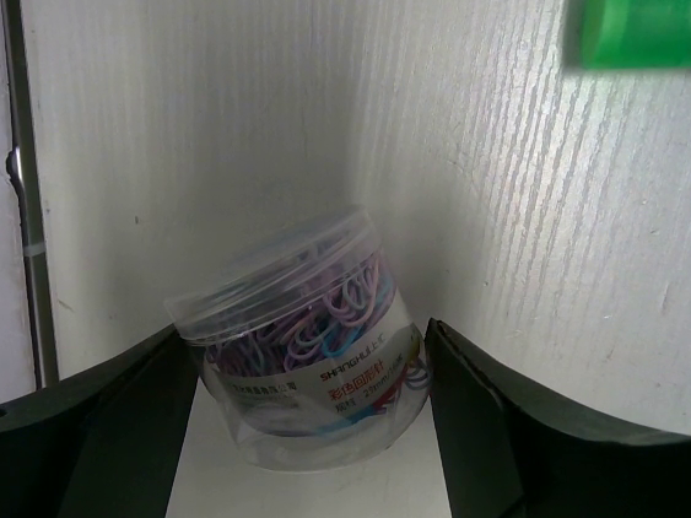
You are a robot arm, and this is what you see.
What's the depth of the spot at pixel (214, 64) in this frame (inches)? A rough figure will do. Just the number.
6
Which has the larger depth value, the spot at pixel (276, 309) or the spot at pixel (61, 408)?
spot at pixel (276, 309)
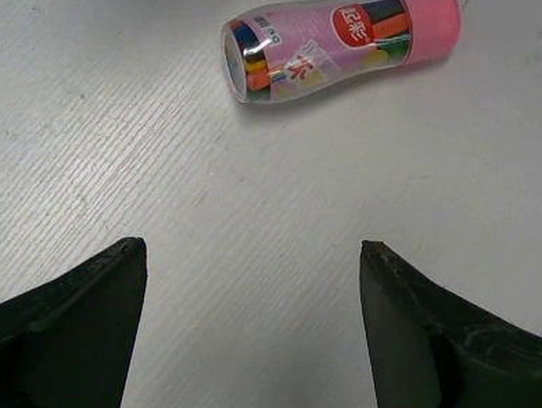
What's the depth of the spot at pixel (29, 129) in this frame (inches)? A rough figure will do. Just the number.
11
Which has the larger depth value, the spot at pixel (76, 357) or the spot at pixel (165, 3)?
spot at pixel (165, 3)
